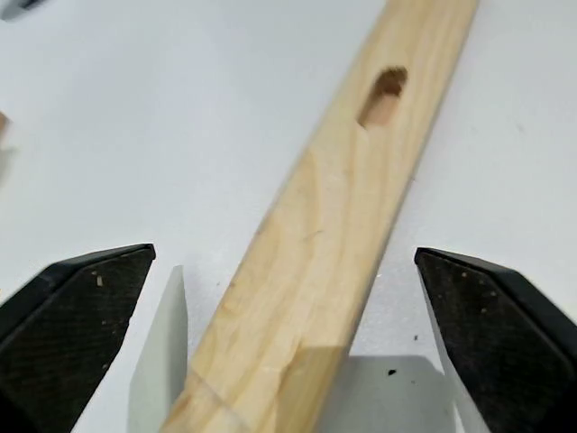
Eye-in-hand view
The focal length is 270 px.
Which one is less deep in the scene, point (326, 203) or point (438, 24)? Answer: point (326, 203)
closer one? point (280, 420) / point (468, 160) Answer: point (280, 420)
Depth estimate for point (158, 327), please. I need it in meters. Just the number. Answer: 0.108
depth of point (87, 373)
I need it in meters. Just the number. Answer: 0.068
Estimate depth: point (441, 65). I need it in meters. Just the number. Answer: 0.112
